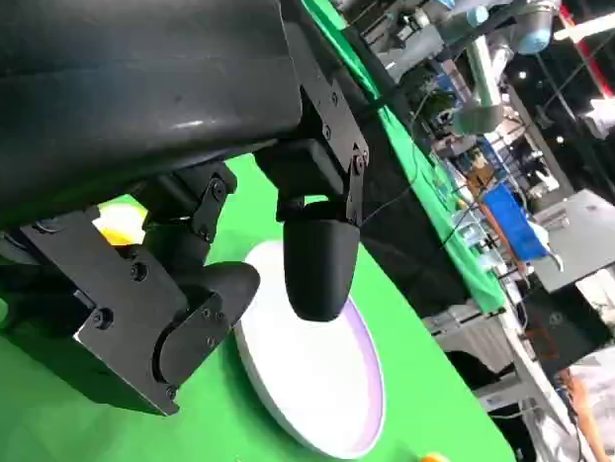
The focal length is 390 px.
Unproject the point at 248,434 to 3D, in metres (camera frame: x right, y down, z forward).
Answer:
(-0.039, 0.135, 0.255)

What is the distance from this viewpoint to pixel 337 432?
32.3 centimetres

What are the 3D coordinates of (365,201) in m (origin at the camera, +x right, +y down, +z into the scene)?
(0.161, -0.083, 1.085)

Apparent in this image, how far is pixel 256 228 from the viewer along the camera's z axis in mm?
412

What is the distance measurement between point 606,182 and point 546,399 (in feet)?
16.700

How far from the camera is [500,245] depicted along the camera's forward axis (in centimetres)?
110.6

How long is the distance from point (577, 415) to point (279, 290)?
124.8cm

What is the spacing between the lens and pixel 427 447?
44.6 centimetres

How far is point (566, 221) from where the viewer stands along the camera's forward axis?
144.8 centimetres

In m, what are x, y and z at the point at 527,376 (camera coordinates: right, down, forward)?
(0.644, 0.427, 1.121)

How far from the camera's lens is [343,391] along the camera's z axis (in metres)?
0.365

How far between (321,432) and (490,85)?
1.526 m

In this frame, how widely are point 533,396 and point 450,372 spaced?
681 mm

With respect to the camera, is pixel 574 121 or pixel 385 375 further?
pixel 574 121

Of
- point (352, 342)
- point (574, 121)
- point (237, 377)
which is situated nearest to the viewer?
point (237, 377)

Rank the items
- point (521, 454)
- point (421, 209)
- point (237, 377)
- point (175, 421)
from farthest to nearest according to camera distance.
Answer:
point (521, 454) → point (421, 209) → point (237, 377) → point (175, 421)

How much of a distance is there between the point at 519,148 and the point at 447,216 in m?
4.872

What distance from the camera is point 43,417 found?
0.171m

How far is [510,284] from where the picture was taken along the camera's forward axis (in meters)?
1.431

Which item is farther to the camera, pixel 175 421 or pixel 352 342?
pixel 352 342

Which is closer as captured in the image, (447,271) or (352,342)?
(352,342)

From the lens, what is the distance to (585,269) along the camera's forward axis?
118.3cm

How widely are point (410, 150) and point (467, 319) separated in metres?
0.511
